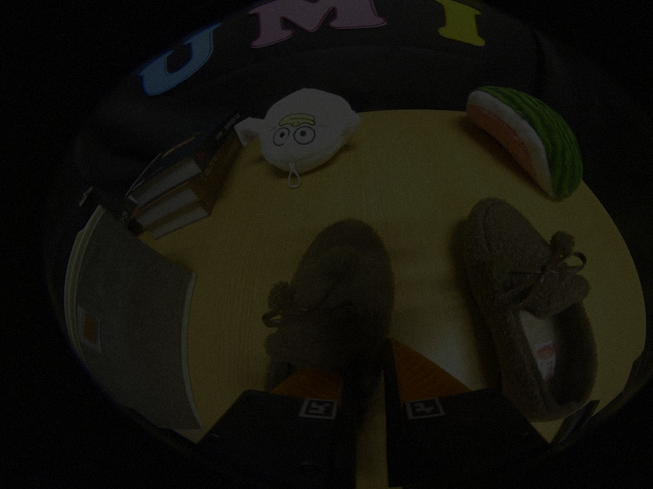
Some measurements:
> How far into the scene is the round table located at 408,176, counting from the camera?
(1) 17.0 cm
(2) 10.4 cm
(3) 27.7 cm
(3) 27.7 cm
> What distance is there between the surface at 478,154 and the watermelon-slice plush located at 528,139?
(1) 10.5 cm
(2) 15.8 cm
(1) 10.5 cm
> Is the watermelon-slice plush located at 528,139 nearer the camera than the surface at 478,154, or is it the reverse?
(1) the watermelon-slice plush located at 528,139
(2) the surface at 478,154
(1) the watermelon-slice plush located at 528,139
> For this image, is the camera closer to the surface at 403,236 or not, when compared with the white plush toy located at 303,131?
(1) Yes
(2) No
(1) Yes
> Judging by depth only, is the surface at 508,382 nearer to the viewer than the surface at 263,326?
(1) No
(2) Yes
(2) Yes
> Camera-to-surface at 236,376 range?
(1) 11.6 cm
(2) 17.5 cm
(2) 17.5 cm
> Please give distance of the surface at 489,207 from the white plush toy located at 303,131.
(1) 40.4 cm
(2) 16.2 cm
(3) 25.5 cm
(3) 25.5 cm
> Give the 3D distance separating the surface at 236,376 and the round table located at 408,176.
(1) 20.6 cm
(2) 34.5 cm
(2) 34.5 cm
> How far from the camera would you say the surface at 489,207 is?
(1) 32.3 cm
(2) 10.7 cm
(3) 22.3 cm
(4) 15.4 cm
(4) 15.4 cm
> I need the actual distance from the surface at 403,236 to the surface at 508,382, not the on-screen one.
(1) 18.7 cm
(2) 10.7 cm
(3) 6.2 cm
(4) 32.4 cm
(1) 18.7 cm
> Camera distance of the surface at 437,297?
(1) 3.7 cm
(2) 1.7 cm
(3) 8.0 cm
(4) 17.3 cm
(4) 17.3 cm
